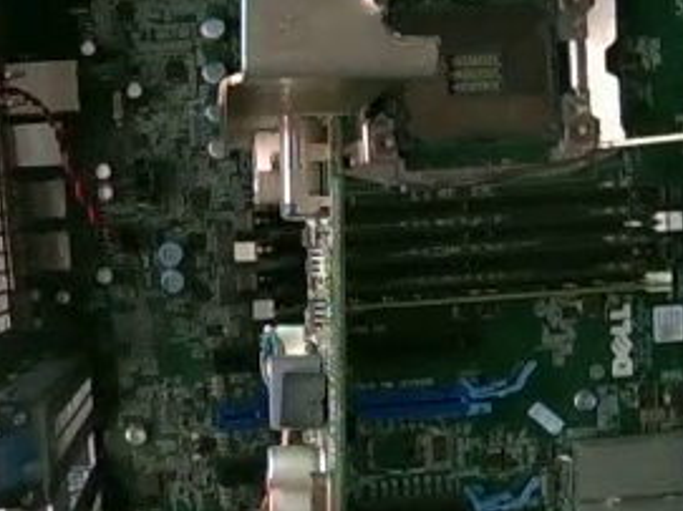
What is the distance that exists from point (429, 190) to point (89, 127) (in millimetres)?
123

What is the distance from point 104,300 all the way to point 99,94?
0.240 feet

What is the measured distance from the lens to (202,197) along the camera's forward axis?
0.35 metres

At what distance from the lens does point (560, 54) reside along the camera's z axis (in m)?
0.36

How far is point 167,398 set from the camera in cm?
35.4

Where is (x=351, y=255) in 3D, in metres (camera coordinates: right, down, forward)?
(0.003, 0.000, 0.356)

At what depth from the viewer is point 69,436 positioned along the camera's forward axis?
27.9cm

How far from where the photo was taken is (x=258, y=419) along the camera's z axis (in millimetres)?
352

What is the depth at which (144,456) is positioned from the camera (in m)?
0.35

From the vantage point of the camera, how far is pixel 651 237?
0.37m

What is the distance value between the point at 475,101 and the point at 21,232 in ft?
0.54

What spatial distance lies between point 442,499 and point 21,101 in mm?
205

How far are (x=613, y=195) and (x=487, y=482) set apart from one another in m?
0.11

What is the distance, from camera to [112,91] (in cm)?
34.8

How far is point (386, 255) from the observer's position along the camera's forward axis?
358mm

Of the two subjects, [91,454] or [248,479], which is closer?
[91,454]

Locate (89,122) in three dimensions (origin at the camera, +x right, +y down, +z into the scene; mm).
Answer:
(-89, -47, 346)

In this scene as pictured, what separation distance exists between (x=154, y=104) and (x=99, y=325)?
0.08 m

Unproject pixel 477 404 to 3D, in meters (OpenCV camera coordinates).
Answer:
(0.047, 0.053, 0.356)
